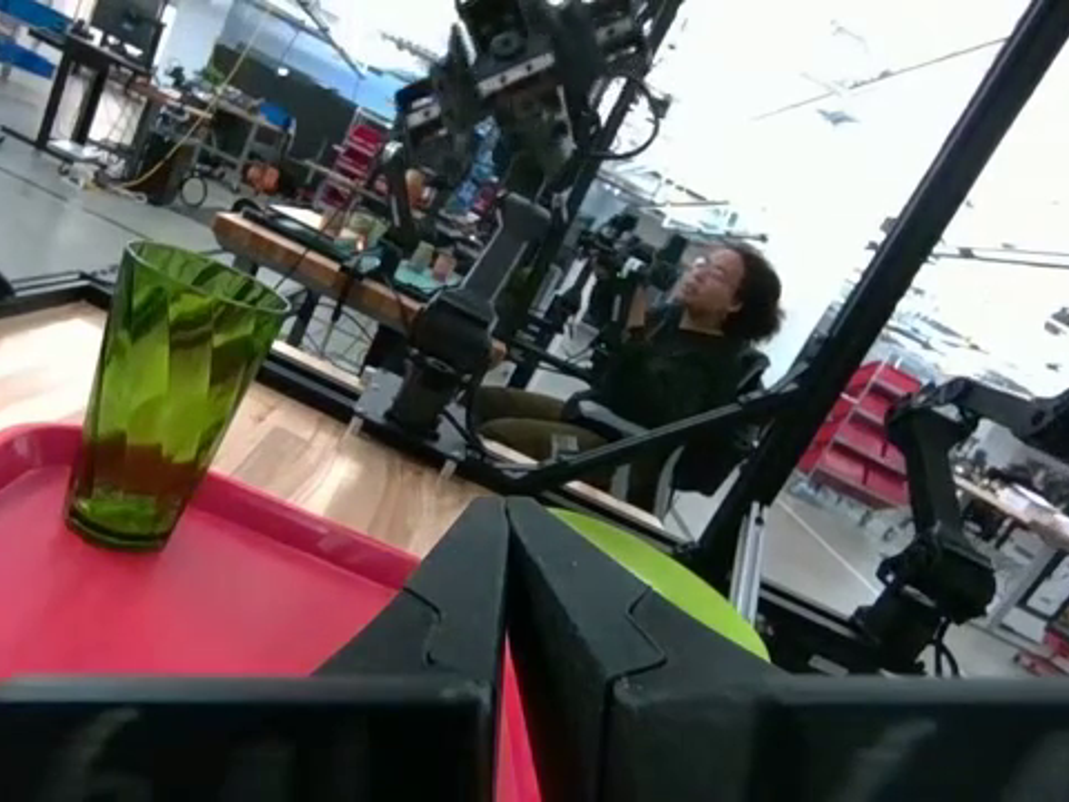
How far away from the viewer does the cup at pixel 194,319 sit?
[A] 230 mm [B] 577 mm [C] 364 mm
C
What is the length of the cup at pixel 194,319 at its widest or tallest, whichever is longer?
[A] 169 mm [B] 267 mm
A
How broad is the cup at pixel 194,319?
[A] 73 mm [B] 39 mm
A
